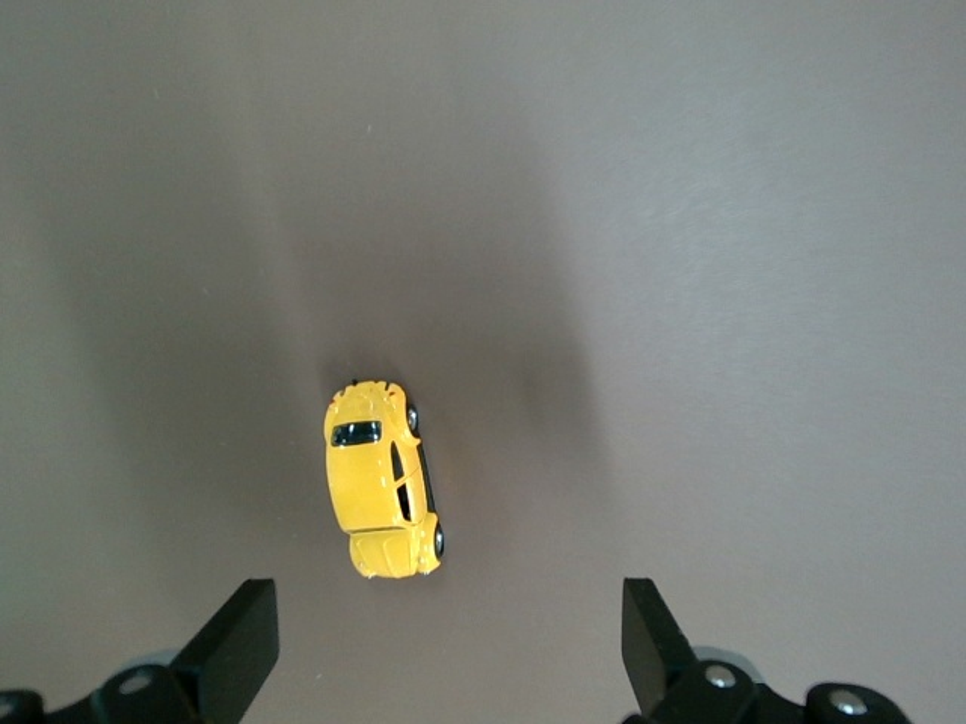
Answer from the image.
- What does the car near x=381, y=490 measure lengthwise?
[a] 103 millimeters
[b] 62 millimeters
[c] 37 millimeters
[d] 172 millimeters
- [a]
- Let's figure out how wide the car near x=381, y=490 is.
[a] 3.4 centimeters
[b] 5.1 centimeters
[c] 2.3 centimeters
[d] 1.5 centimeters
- [b]
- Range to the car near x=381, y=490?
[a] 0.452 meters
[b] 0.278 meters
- [b]
